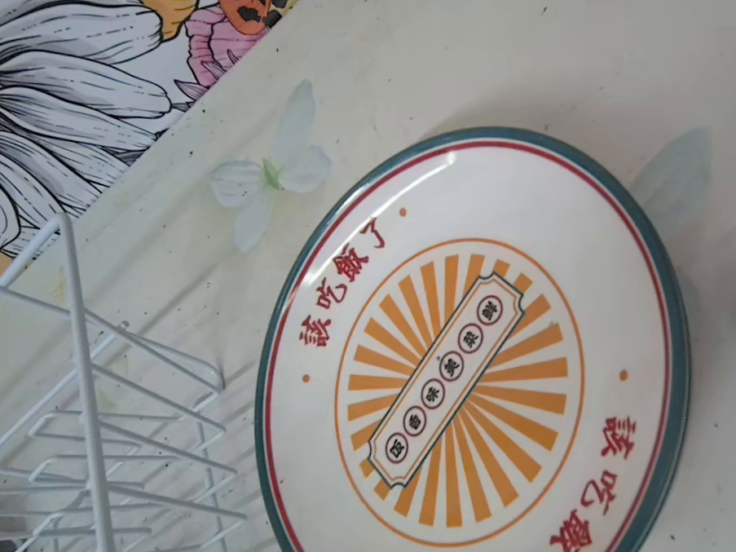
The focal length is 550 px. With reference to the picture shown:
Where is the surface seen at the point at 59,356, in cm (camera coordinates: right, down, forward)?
(-24.3, 6.6, 51.4)

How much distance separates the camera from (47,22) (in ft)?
1.493

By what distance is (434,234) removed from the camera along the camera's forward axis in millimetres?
255

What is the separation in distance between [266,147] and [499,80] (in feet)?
0.591

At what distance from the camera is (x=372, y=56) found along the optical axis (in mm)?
367

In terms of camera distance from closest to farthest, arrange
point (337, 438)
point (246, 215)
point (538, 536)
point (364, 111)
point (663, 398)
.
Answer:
point (663, 398)
point (538, 536)
point (337, 438)
point (364, 111)
point (246, 215)

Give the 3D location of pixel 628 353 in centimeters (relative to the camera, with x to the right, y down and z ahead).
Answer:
(9.3, 2.6, 17.8)

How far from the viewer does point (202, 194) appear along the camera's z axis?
44.5 centimetres

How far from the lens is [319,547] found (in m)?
0.233

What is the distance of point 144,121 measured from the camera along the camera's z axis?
532mm

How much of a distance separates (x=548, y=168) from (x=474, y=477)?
0.395 ft

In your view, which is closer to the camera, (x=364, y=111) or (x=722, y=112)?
(x=722, y=112)

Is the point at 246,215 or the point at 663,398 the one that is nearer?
the point at 663,398

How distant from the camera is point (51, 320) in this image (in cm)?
54.0

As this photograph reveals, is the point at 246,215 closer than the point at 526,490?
No

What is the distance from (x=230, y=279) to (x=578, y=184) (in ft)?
0.843

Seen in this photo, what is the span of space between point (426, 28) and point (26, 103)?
327mm

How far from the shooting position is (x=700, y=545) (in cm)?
17.0

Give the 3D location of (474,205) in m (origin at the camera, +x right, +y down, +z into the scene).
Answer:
(0.049, -0.029, 0.243)

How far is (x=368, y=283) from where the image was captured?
0.894 feet

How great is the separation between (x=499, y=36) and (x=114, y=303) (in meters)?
0.348

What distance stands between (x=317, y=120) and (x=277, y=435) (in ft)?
0.661

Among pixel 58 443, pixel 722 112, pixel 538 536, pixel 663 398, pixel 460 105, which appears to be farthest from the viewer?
pixel 58 443
